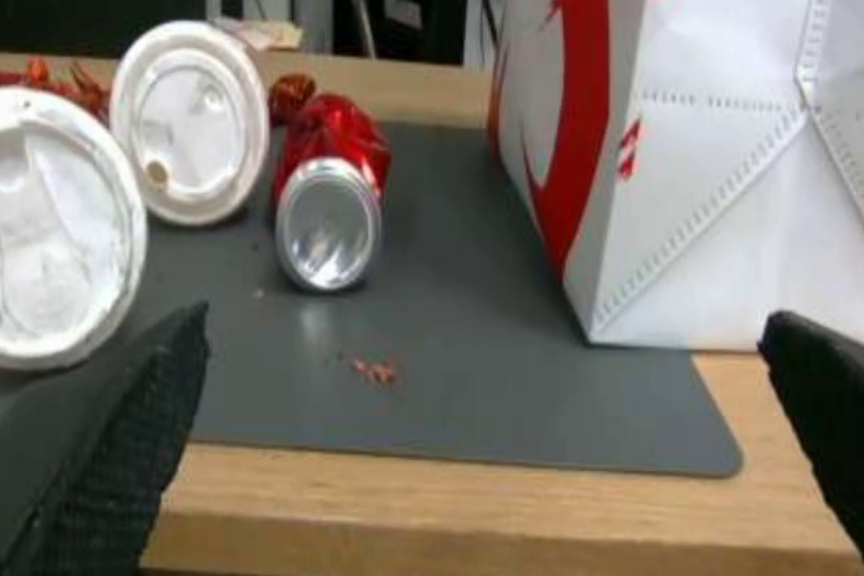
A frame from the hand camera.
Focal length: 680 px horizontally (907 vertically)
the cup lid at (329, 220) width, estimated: 2 inches
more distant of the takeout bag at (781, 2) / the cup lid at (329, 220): the cup lid
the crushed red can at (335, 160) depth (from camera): 14 inches
